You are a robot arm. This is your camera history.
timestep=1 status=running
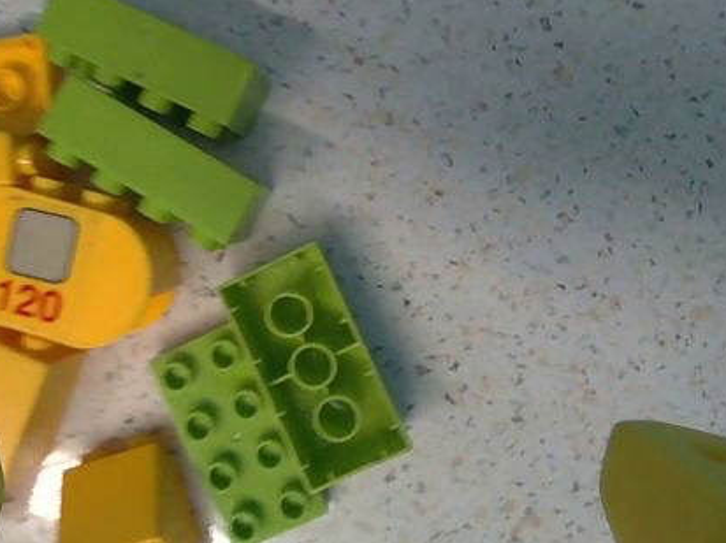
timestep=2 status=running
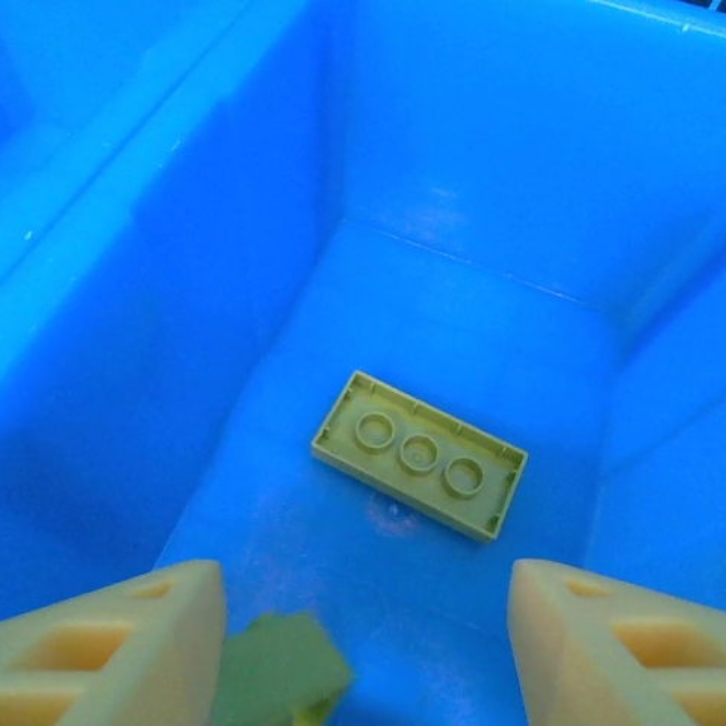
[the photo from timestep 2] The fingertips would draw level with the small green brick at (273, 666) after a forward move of 40 millimeters.
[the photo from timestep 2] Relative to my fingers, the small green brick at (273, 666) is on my left.
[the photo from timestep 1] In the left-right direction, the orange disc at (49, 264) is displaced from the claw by 68 millimeters to the left.
